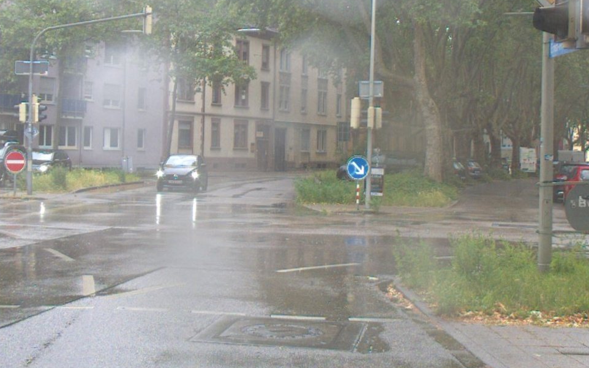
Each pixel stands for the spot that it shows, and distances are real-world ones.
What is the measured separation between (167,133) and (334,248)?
4645 cm

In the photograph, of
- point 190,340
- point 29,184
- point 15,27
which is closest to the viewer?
point 190,340

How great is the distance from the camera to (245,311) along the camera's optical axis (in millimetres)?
9387

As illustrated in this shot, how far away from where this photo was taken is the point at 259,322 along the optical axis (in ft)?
28.3

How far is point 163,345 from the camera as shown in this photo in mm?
7644

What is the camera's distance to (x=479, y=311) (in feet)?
30.8

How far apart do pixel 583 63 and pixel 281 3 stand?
38.3 m

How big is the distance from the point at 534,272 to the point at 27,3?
44508mm

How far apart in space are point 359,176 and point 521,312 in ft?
60.6

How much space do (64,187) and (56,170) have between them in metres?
0.75

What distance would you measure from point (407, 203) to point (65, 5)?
2555 cm

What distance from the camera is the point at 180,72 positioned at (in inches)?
2738

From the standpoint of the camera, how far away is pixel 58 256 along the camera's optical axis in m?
29.7

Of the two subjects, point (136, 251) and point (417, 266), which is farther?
point (136, 251)

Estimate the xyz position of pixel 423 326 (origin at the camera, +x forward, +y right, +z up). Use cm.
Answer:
(868, 111, -117)

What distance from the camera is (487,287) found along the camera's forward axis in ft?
33.1

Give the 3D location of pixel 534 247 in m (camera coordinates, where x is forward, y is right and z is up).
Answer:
(12.00, 2.86, -0.71)

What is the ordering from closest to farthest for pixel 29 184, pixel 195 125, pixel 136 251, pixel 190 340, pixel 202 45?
pixel 190 340 → pixel 136 251 → pixel 29 184 → pixel 202 45 → pixel 195 125

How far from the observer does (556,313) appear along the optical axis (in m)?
9.44

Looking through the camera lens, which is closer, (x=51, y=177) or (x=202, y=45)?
(x=51, y=177)

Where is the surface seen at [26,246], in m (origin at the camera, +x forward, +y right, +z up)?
(29.43, -8.05, -1.79)

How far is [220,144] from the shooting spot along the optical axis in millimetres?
79364

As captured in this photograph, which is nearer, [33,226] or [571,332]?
[571,332]
